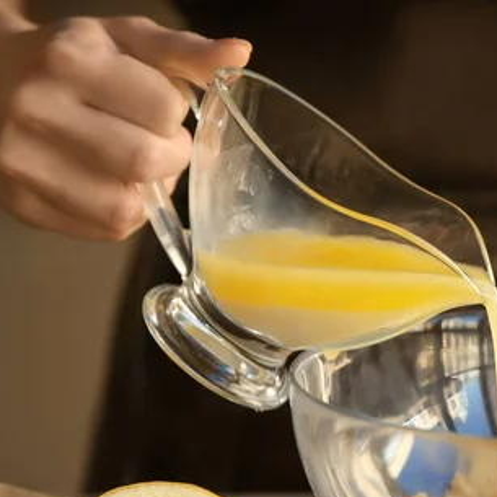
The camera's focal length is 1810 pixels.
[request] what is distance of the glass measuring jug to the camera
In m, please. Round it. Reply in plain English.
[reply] Measured from the camera, the glass measuring jug is 0.67 metres away.
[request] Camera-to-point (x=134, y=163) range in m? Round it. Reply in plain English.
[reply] Looking through the camera, point (x=134, y=163) is about 0.69 metres away.
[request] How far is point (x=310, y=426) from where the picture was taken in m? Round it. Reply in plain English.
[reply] Point (x=310, y=426) has a depth from the camera of 0.65 metres.
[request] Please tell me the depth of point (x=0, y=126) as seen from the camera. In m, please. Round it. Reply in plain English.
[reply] From where the picture was taken, point (x=0, y=126) is about 0.75 metres away.
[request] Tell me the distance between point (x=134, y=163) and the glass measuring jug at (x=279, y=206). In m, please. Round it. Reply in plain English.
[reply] The distance from point (x=134, y=163) to the glass measuring jug at (x=279, y=206) is 0.06 metres.
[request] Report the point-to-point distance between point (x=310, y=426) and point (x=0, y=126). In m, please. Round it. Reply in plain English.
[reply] The segment joining point (x=310, y=426) and point (x=0, y=126) has a length of 0.20 metres.
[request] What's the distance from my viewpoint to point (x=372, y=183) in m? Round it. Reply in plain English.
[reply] The depth of point (x=372, y=183) is 0.72 metres.
